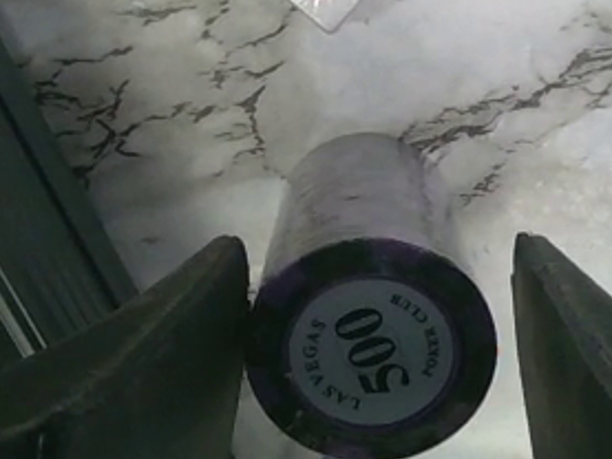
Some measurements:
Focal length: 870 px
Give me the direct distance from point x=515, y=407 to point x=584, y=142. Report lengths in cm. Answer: 7 cm
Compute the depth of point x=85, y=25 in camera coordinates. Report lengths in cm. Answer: 19 cm
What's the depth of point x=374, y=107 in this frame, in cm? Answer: 19 cm
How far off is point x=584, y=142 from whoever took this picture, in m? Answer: 0.19 m
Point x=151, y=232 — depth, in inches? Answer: 8 in
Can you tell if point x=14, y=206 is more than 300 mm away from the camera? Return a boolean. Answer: false
